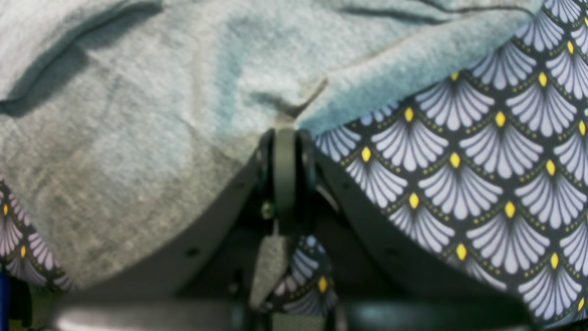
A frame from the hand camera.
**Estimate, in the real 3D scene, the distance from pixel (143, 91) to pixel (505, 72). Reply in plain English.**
Pixel (143, 91) and pixel (505, 72) sit about 6.8 inches from each other.

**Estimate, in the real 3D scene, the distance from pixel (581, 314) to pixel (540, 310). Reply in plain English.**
Pixel (581, 314) and pixel (540, 310) sit about 0.7 inches from each other.

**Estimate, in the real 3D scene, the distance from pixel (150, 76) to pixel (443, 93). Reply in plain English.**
Pixel (150, 76) and pixel (443, 93) sit about 5.7 inches from each other.

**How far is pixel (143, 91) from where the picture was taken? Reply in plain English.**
Pixel (143, 91) lies at roughly 4.9 inches from the camera.

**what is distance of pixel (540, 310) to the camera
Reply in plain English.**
The scene depth at pixel (540, 310) is 4.1 inches.

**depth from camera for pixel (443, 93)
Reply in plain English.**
Measured from the camera, pixel (443, 93) is 4.7 inches away.

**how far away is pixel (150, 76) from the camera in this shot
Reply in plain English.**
Looking through the camera, pixel (150, 76) is about 5.0 inches away.

